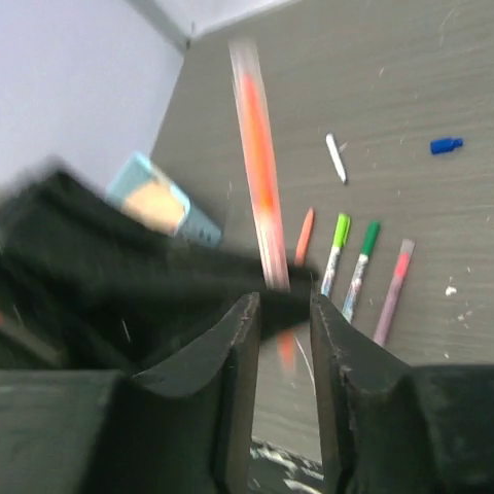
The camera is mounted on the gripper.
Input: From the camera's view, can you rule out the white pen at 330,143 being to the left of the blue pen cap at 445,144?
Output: no
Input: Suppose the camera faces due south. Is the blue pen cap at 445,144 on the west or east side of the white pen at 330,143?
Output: west
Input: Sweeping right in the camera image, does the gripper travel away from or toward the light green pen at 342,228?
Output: toward
